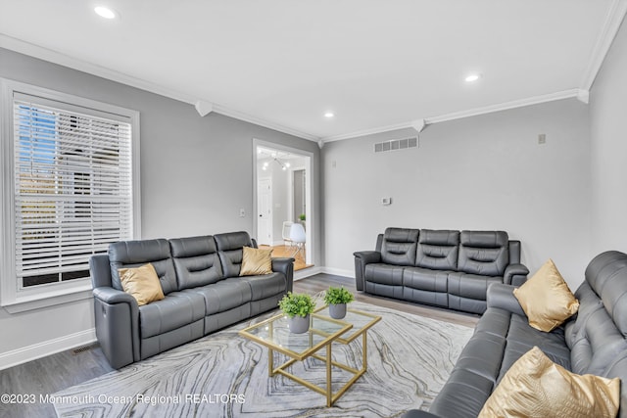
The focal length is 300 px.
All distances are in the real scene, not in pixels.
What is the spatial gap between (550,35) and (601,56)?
0.73 meters

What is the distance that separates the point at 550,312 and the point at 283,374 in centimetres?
199

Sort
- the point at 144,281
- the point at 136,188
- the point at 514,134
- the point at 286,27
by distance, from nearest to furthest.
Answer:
the point at 286,27 → the point at 144,281 → the point at 136,188 → the point at 514,134

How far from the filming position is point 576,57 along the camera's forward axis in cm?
290

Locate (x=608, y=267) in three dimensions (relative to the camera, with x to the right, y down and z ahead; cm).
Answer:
(183, 36, 188)

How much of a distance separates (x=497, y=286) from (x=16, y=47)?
15.3 feet

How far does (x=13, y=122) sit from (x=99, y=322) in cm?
188

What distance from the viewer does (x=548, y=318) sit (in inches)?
84.0

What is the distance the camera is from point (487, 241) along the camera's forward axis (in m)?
4.04

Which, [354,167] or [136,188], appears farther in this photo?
[354,167]

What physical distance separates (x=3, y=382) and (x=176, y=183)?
2288 mm

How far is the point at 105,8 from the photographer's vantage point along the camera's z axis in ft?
7.03

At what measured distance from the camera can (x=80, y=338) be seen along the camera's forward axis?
2.93 meters

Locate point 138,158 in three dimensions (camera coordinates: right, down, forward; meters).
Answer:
(-1.95, -0.57, 3.37)

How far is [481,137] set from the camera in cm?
440

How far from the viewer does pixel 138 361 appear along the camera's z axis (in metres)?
2.58

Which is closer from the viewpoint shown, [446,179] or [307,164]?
[446,179]

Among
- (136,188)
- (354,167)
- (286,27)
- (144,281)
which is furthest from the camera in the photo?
(354,167)

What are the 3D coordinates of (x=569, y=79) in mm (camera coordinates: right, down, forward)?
(2887, -1457, 3410)

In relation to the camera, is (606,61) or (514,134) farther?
(514,134)

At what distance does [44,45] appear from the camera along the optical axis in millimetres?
2646

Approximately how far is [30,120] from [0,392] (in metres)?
2.19

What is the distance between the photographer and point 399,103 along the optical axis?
13.5 ft
